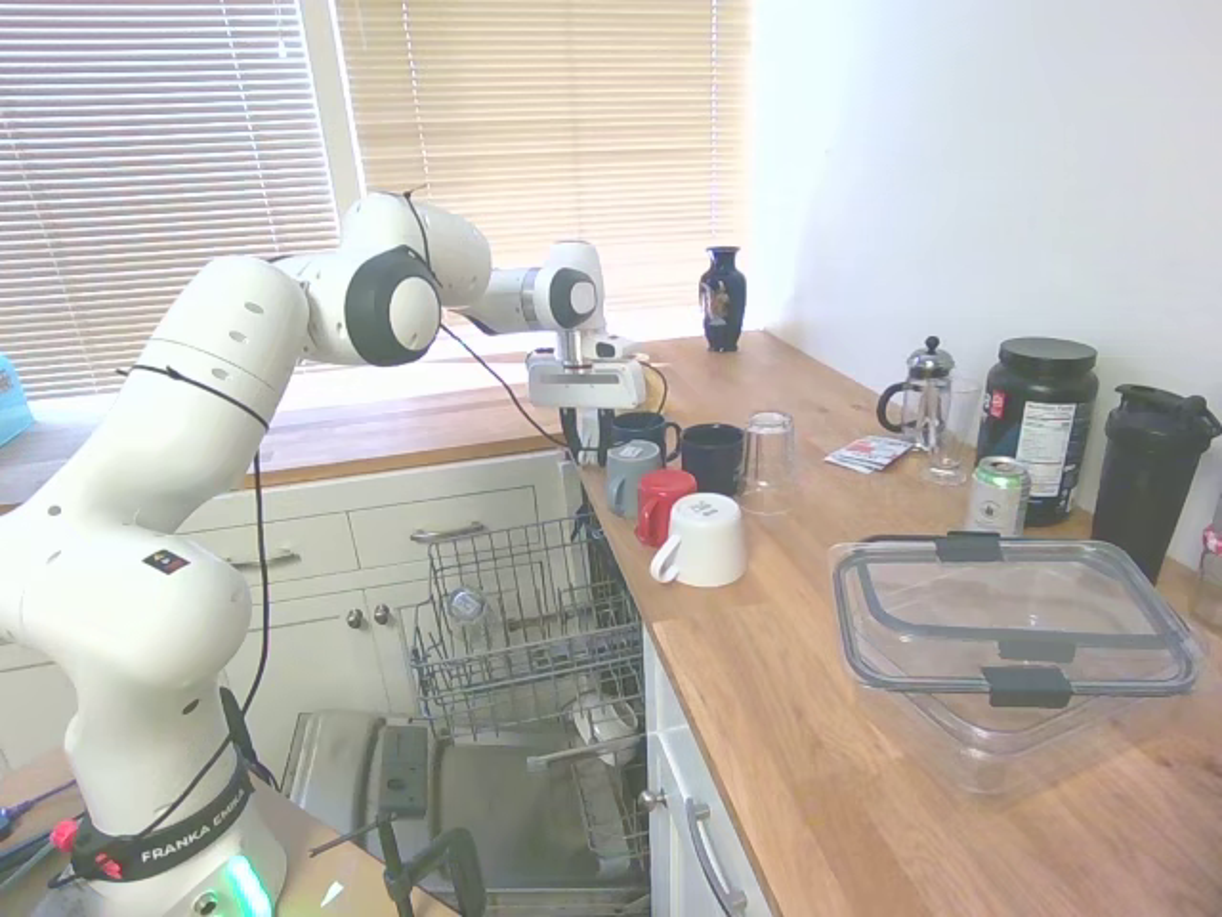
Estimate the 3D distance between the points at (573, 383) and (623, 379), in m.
0.089
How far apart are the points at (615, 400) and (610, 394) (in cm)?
1.3
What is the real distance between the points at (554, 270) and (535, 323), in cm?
7.9
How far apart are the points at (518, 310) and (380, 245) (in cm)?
33.1
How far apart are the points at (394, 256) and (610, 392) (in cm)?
51.1
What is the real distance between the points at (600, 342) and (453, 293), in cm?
33.0
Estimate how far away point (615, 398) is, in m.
1.161
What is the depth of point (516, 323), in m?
1.079
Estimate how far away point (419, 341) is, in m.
0.709
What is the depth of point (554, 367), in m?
1.197
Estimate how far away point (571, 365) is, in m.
1.174
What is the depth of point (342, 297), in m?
0.676
